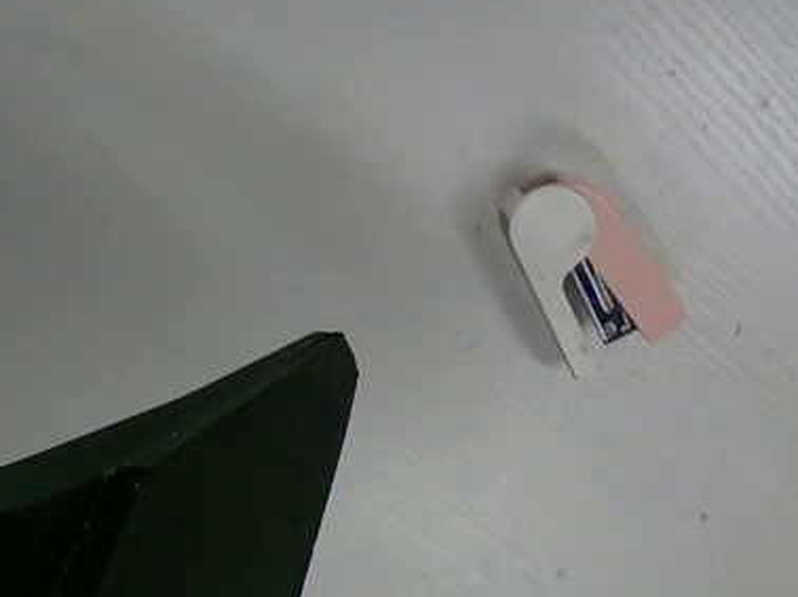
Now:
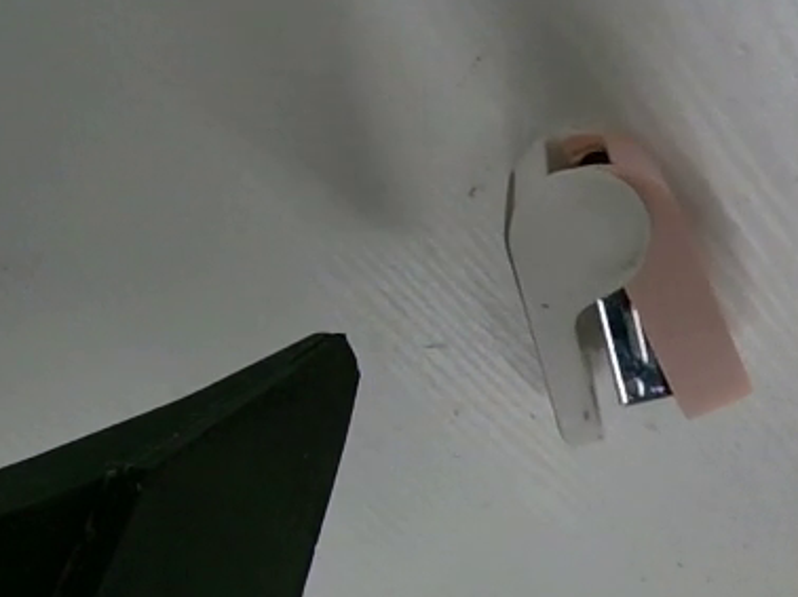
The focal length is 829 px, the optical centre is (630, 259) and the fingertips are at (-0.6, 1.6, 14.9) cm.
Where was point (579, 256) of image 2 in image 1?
[554, 240]
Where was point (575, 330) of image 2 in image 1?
[563, 293]
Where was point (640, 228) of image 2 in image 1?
[588, 216]
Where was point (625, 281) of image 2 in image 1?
[587, 252]
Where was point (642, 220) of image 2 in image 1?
[588, 211]
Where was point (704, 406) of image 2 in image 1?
[661, 334]
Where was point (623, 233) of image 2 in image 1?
[578, 221]
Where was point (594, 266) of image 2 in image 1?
[564, 245]
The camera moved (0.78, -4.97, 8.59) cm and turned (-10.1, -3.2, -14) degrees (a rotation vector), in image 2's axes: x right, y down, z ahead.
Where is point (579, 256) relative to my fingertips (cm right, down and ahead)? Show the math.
Match in image 1: (554, 240)
Lens distortion: small
Corrected for the turn = (554, 240) rotated by (10.1, 3.2, 14) degrees = (624, 81)
Shift in y = 81 - 256 = -175 px
Pixels from centre = 81 - 259 = -178 px
Depth = (focal length * move down - pixels from centre * move ahead) / shift = (829 * (-4.97) - (-178) * 8.59) / (-175) = (-4120.13 - (-1529.02)) / (-175) = -2591.11 / (-175) = 14.8 cm
Right of the camera = (x - centre x) * depth / focal length = (579 - 630) * 14.8 / 829 = -0.9 cm
Down from the camera = (y - centre y) * depth / focal length = (256 - 259) * 14.8 / 829 = -0.1 cm
Offset = (right, down, depth) - fingertips = (-0.9, -0.1, 14.8) - (-0.6, 1.6, 14.9) = (-0.3, -1.7, -0.1) cm
Between the fingers? maybe
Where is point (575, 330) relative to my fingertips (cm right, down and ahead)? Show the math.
Match in image 1: (563, 293)
Lens distortion: small
Corrected for the turn = (563, 293) rotated by (10.1, 3.2, 14) degrees = (620, 136)
Shift in y = 136 - 330 = -194 px
Pixels from centre = 136 - 259 = -123 px
Depth = (focal length * move down - pixels from centre * move ahead) / shift = (829 * (-4.97) - (-123) * 8.59) / (-194) = (-4120.13 - (-1056.57)) / (-194) = -3063.56 / (-194) = 15.8 cm
Right of the camera = (x - centre x) * depth / focal length = (575 - 630) * 15.8 / 829 = -1.0 cm
Down from the camera = (y - centre y) * depth / focal length = (330 - 259) * 15.8 / 829 = 1.4 cm
Offset = (right, down, depth) - fingertips = (-1.0, 1.4, 15.8) - (-0.6, 1.6, 14.9) = (-0.4, -0.2, 0.9) cm
Between the fingers? maybe
